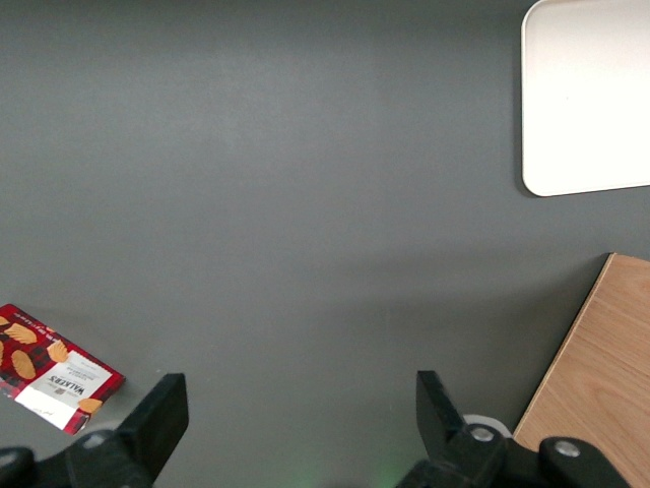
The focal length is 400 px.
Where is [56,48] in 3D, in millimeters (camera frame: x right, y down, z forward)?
(-373, -276, 539)

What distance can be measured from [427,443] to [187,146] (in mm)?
540

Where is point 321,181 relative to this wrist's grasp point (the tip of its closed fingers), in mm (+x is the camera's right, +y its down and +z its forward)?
(3, -152, 418)

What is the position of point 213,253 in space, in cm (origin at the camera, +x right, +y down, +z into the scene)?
(-17.5, 0.7, 60.4)

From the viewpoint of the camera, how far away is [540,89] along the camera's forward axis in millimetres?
552

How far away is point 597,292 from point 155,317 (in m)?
0.693

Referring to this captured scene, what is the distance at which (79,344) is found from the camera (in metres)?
0.638

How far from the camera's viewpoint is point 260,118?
56.1cm

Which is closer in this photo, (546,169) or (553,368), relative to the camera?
(546,169)

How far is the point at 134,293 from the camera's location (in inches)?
24.33

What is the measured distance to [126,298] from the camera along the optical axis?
24.39 inches

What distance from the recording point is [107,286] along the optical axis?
2.018ft

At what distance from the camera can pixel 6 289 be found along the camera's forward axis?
0.615 metres

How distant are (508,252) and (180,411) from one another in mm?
574

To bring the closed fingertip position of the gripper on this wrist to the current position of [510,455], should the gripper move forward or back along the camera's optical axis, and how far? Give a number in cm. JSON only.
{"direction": "back", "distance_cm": 6.4}

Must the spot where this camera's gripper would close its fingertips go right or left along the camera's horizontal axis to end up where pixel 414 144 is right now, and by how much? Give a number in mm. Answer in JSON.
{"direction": "right", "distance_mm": 138}

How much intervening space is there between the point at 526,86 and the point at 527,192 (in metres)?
0.149

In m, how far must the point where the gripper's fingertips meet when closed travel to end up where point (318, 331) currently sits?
0.478

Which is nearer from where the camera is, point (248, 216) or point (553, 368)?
point (248, 216)

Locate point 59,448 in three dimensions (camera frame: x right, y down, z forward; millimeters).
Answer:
(-467, 347, 682)

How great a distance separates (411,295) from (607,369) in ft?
0.931

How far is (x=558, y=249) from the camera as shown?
23.89 inches

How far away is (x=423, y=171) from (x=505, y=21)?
0.741 ft

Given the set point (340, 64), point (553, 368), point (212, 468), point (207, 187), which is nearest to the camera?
point (340, 64)

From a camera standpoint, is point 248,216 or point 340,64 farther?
point 248,216

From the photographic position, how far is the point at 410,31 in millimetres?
537

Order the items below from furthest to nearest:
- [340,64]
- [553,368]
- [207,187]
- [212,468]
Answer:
[212,468] → [553,368] → [207,187] → [340,64]
